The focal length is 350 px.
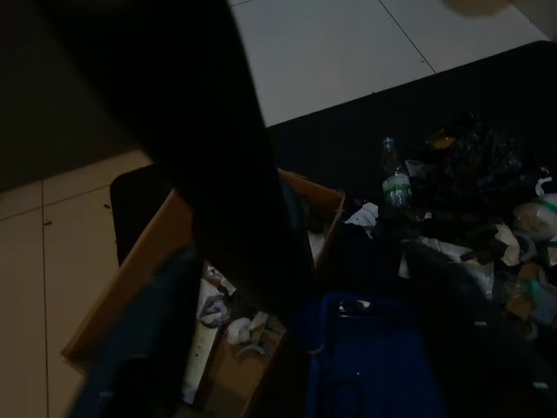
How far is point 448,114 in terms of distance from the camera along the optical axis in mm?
720

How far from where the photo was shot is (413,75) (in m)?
0.775

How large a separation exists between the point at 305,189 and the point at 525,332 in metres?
0.405

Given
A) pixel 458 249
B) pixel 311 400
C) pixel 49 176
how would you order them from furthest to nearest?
pixel 49 176, pixel 458 249, pixel 311 400

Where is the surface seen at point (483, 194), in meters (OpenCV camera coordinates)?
(0.343, -0.027, 0.572)

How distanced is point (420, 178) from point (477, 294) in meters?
0.600

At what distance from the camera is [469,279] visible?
0.277 ft

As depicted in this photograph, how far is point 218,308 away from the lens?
55.2 centimetres

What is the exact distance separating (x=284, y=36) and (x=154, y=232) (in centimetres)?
59.8

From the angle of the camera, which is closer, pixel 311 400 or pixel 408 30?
pixel 311 400

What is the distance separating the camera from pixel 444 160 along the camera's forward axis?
61.1cm

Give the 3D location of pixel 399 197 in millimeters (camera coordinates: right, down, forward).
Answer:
(215, -24, 615)

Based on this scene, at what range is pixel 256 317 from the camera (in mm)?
561

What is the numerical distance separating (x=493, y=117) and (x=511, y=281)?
1.154ft

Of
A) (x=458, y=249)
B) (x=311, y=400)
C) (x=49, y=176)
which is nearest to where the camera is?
(x=311, y=400)

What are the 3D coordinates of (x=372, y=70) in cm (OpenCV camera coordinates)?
(21.7, -32.2, 78.8)

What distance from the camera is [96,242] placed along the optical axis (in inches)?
26.15

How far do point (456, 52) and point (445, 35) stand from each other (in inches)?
2.44

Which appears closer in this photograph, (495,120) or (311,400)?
(311,400)

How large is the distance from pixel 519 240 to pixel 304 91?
1.668 ft

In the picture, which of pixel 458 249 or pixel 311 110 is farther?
pixel 311 110

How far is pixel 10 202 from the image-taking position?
0.721 m

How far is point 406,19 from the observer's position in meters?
0.855
